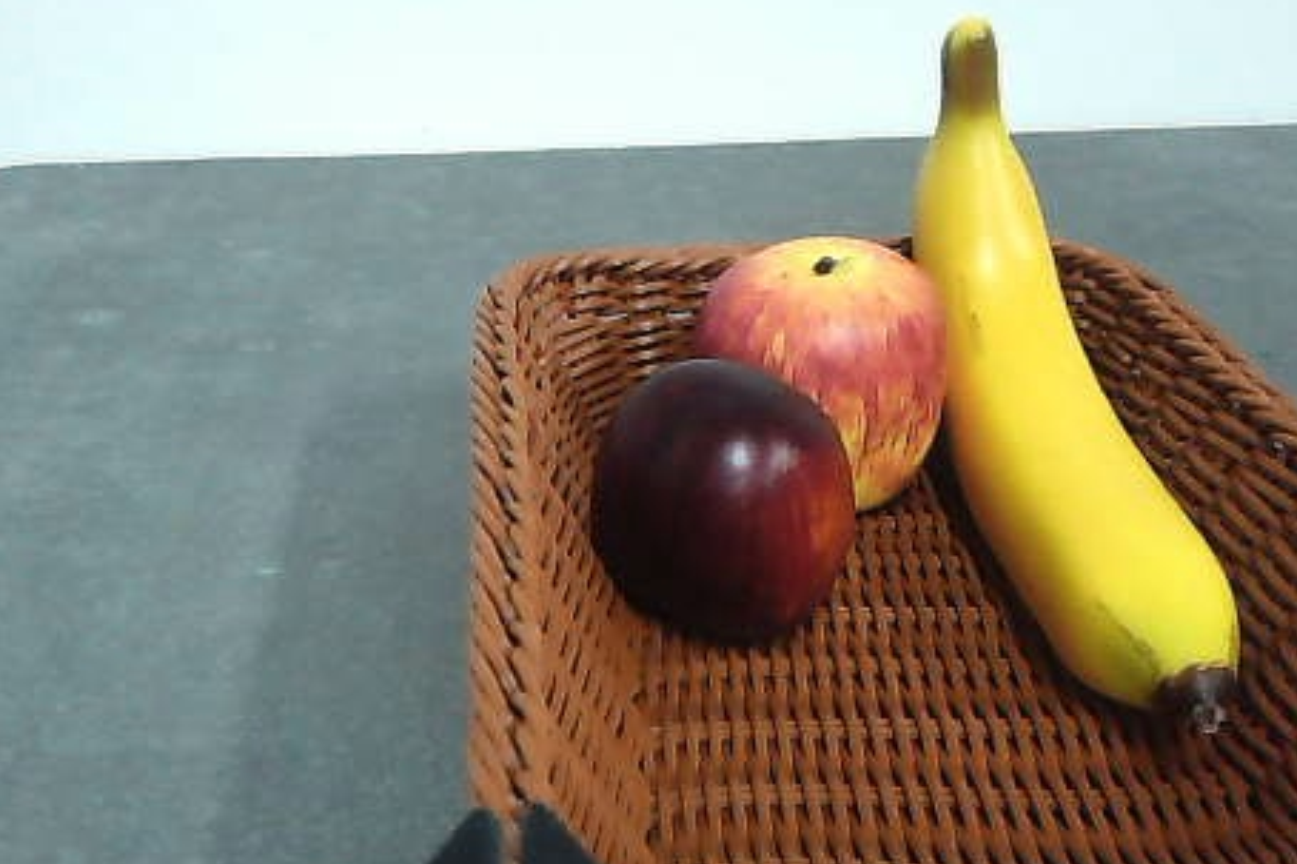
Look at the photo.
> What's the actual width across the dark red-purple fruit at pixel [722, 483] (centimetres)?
6.4 centimetres.
